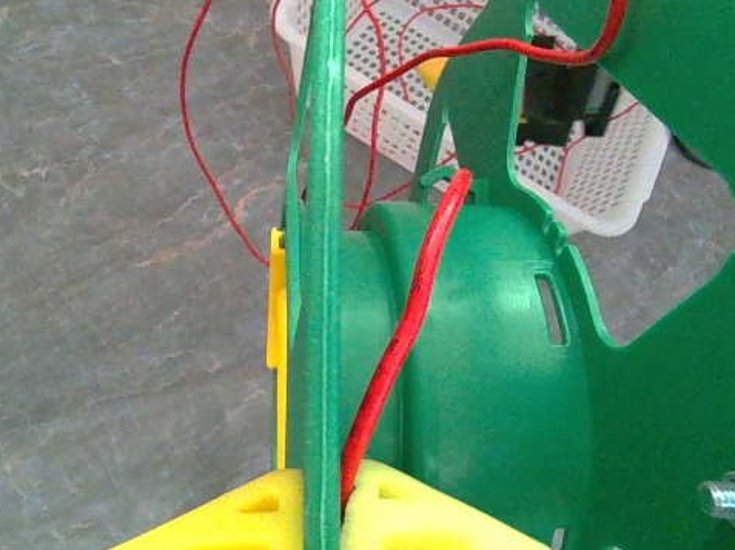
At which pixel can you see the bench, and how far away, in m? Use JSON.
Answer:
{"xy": [42, 210], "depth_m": 0.465}

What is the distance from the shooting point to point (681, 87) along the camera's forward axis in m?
0.108

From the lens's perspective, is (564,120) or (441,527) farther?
(564,120)

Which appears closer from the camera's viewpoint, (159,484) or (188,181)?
(159,484)

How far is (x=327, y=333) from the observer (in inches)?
2.48

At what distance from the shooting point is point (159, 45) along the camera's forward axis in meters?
0.569

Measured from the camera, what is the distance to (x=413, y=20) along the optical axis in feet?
2.223

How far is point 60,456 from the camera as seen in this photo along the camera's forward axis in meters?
0.397

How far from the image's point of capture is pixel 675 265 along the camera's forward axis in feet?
2.113

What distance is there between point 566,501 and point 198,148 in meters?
0.475

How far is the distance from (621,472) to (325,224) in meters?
0.090

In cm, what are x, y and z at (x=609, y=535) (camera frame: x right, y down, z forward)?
(4.8, 5.2, 12.4)

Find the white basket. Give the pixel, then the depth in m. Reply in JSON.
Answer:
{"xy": [581, 171], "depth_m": 0.612}

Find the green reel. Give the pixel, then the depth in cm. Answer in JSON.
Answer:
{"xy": [489, 364], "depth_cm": 13.1}

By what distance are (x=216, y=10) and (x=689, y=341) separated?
0.615 meters

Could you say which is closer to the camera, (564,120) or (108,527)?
(564,120)

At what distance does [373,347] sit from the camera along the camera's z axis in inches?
5.04

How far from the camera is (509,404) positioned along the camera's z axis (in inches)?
5.06

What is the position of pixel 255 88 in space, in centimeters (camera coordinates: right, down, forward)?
(-11.0, -18.1, 58.1)

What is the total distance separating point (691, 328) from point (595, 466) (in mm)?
39
